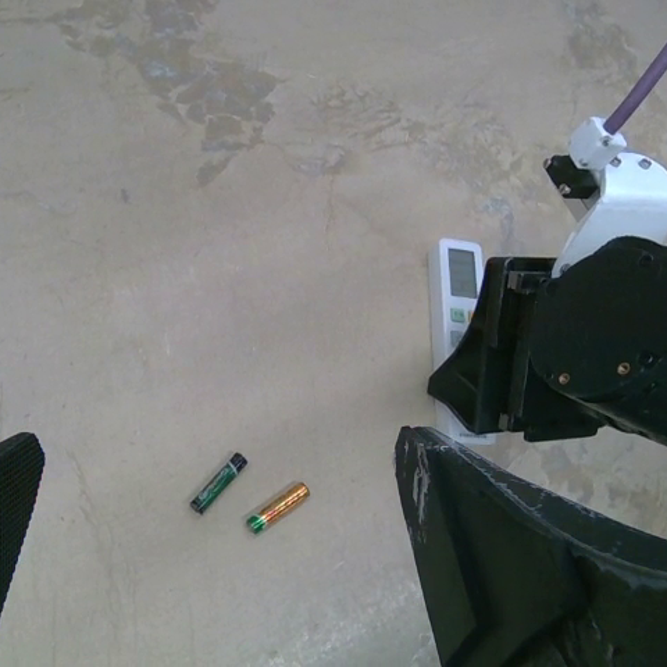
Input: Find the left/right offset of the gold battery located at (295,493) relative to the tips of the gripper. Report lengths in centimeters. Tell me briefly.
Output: It's 3.1 centimeters right.
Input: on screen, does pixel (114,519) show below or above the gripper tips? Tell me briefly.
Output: In the picture, pixel (114,519) is below the gripper tips.
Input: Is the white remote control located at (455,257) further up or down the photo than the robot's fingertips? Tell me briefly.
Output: In the photo, the white remote control located at (455,257) appears further up.
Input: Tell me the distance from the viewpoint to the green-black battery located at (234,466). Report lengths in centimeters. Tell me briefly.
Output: 36.7 centimeters, roughly.
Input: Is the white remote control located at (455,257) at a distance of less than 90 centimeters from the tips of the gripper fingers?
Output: Yep
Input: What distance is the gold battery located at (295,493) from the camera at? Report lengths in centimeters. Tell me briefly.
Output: I'd say 37.1 centimeters.
